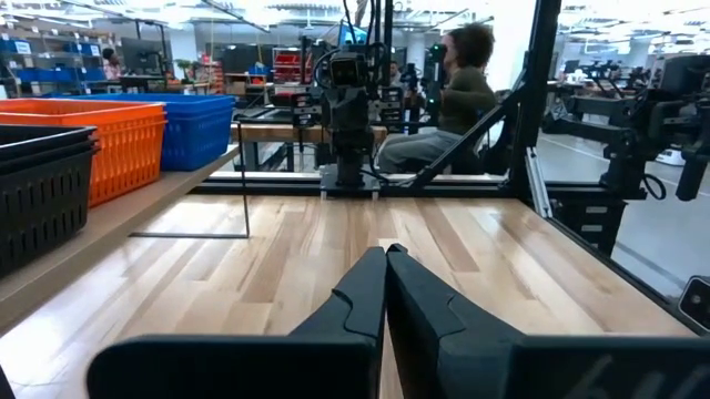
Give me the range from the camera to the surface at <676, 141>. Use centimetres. 70.3 cm
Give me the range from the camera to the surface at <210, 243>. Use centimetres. 55.7 cm
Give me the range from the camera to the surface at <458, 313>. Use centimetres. 6.5 cm
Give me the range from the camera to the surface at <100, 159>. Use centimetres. 27.7 cm
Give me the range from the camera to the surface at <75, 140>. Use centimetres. 21.4 cm
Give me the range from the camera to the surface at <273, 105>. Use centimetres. 225.4 cm
